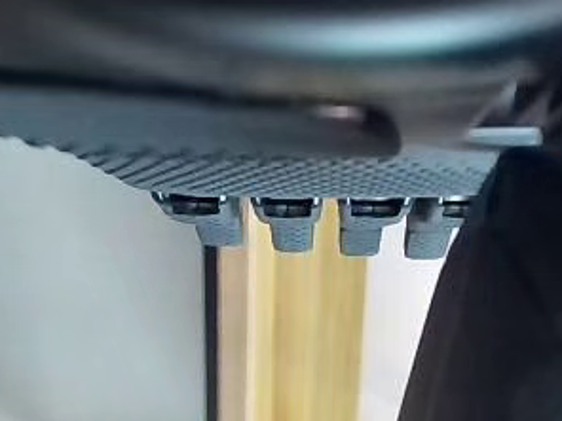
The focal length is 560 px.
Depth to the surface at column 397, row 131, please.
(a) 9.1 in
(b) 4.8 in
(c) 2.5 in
(c)
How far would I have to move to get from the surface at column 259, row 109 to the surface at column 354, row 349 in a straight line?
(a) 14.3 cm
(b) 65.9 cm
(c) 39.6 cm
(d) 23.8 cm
(c)
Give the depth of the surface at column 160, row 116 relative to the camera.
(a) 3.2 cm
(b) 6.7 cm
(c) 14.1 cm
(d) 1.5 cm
(b)
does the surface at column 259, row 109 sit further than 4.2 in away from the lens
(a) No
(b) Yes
(a)
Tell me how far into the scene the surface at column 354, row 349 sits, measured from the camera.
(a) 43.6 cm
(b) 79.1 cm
(a)
